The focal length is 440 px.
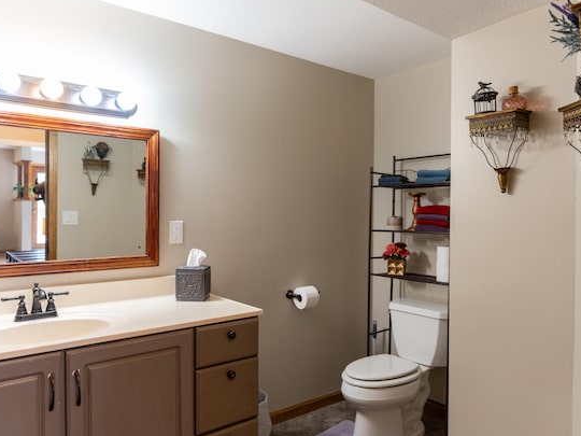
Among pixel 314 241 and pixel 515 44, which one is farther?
pixel 314 241

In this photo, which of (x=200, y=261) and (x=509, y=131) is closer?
(x=509, y=131)

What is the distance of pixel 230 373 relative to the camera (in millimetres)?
1870

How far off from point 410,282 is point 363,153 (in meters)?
0.99

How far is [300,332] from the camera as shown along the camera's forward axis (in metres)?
2.92

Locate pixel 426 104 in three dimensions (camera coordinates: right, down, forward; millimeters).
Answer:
(925, -767, 2973)

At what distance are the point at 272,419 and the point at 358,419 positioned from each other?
0.58 m

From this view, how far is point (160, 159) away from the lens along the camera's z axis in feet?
7.60

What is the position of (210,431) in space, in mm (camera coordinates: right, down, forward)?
(-333, 887, 1828)

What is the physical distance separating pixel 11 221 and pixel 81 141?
472 mm

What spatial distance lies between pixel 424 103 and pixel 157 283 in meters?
2.08

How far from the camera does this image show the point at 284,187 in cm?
283

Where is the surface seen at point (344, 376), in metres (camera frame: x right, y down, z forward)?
(0.30, 0.87, 2.41)

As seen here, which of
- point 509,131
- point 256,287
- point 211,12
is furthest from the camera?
point 256,287

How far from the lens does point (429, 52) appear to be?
2756mm

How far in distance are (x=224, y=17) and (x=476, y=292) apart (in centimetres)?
185

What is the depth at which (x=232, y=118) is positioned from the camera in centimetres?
259

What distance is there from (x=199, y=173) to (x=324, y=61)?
1.18m

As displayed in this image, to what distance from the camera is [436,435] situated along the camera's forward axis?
8.68 ft

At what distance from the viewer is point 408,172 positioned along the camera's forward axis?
3.10 m

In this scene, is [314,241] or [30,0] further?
[314,241]

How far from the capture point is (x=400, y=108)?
3.13 m

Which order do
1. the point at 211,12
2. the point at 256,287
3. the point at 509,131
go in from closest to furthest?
1. the point at 509,131
2. the point at 211,12
3. the point at 256,287
